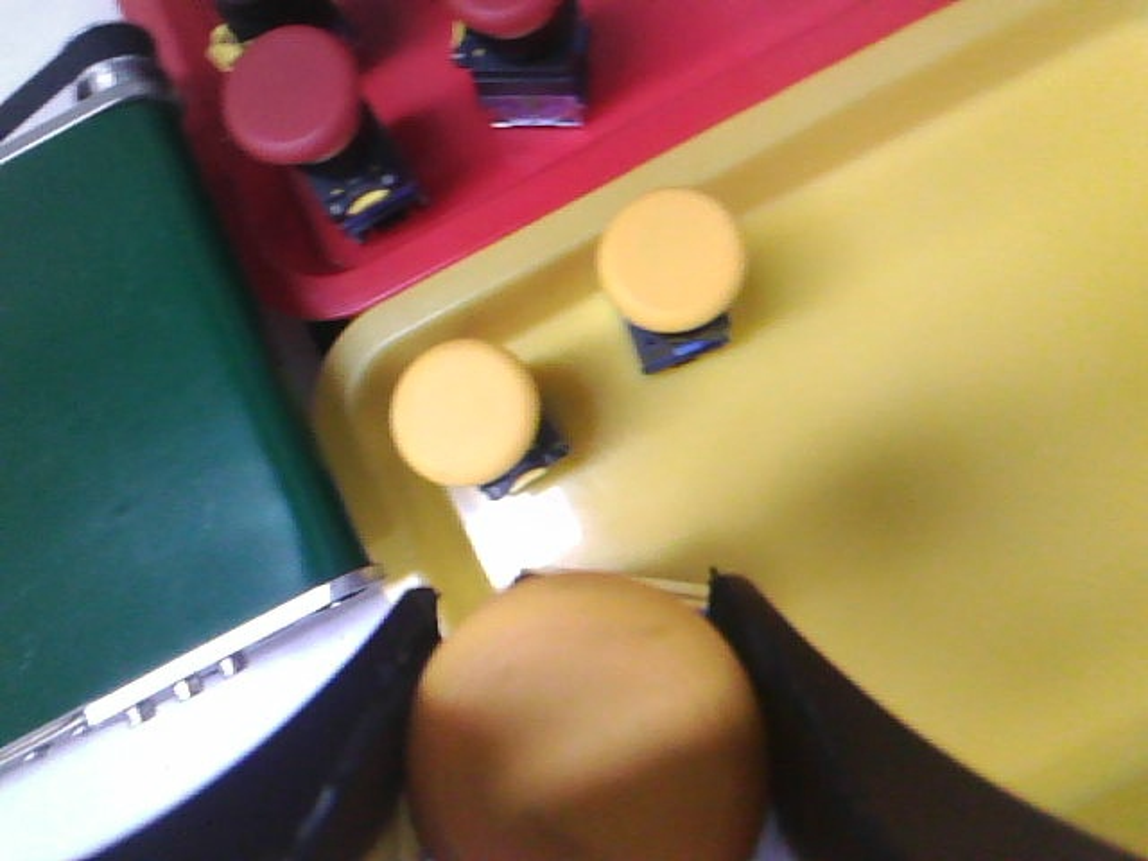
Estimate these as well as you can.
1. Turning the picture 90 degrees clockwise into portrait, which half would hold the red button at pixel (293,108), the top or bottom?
top
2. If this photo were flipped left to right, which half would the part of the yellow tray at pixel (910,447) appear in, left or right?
left
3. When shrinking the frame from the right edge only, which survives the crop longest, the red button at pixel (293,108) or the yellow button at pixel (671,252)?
the red button
